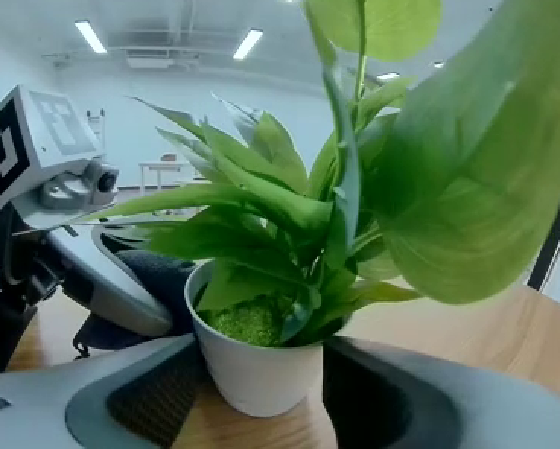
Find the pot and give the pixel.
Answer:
[256,364]

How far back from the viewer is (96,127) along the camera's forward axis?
11.871 ft

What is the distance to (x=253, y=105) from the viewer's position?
488.0 cm

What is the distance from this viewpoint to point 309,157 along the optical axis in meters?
5.83

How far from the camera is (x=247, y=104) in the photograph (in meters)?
4.82
